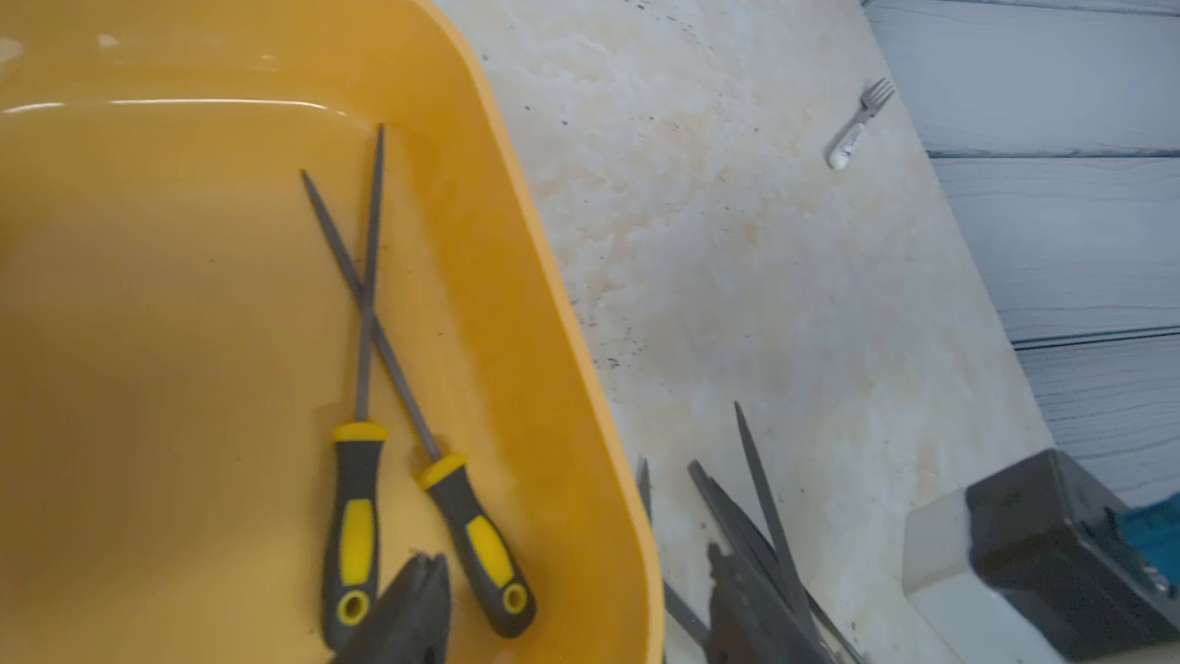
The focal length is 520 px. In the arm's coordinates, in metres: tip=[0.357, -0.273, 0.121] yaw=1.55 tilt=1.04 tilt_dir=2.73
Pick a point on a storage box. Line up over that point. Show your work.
Storage box: pixel (122, 306)
Going straight down, the gripper lands at: (389, 551)
Offset right in the picture ≈ -0.090 m
Offset up in the picture ≈ 0.063 m
Picture right, in the arm's axes = (cos(yaw), sin(yaw)) = (cos(1.55), sin(1.55)) = (0.021, 1.000)
Picture up, in the arm's axes = (-sin(yaw), cos(yaw)) = (-1.000, 0.021)
Move = offset right × picture right + offset up × picture up = -0.090 × (0.021, 1.000) + 0.063 × (-1.000, 0.021) = (-0.065, -0.089) m
Goal = tip + move = (0.357, -0.273) + (-0.065, -0.089) = (0.292, -0.362) m
Length of the move = √((-0.065)² + (-0.089)²) = 0.110 m
Lined up before moving (within 0.02 m)? 0.110 ≥ 0.02, so no
